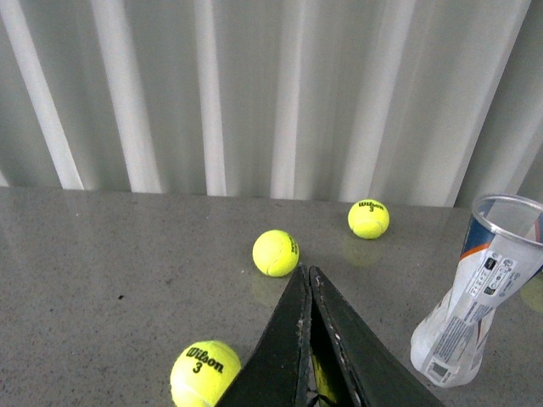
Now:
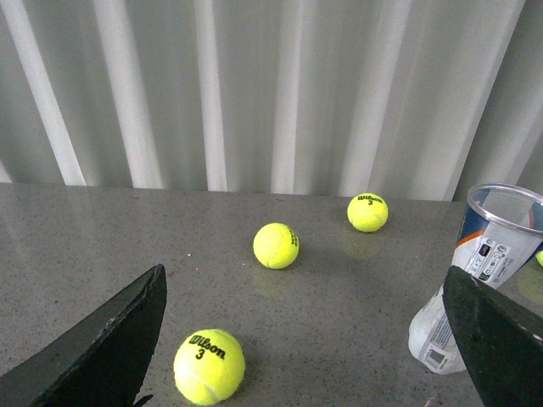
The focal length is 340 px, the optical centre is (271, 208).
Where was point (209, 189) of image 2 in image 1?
[209, 194]
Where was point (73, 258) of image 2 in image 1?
[69, 264]
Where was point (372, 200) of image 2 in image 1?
[373, 207]
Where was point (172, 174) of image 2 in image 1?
[171, 178]
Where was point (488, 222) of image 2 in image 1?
[493, 235]
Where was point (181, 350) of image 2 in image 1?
[178, 363]
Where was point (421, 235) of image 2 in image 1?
[422, 242]
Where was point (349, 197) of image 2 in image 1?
[350, 203]
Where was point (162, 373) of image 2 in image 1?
[158, 385]
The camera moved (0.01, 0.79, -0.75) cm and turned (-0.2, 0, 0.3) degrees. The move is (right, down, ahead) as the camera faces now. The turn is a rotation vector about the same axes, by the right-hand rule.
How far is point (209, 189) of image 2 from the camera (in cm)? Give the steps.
In image 1: (209, 194)
Lens distortion: small
Without the rotation = (209, 194) rotated by (0.2, 0, -0.3) degrees = (209, 193)
Disparity in y = 193 - 189 = 4 px, too small to triangulate
Depth: about 72.1 cm
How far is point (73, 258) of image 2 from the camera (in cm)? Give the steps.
In image 1: (69, 264)
Lens distortion: small
Without the rotation = (69, 264) rotated by (0.2, 0, -0.3) degrees = (69, 264)
Disparity in y = 264 - 258 = 6 px, too small to triangulate
Depth: about 50.6 cm
